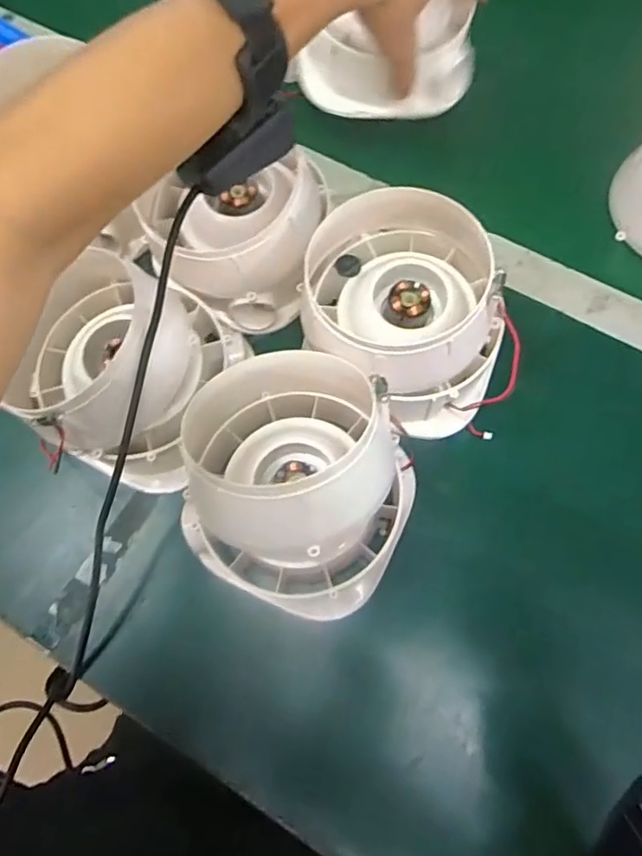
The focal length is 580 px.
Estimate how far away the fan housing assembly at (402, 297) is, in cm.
39.5
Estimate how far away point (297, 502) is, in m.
0.313
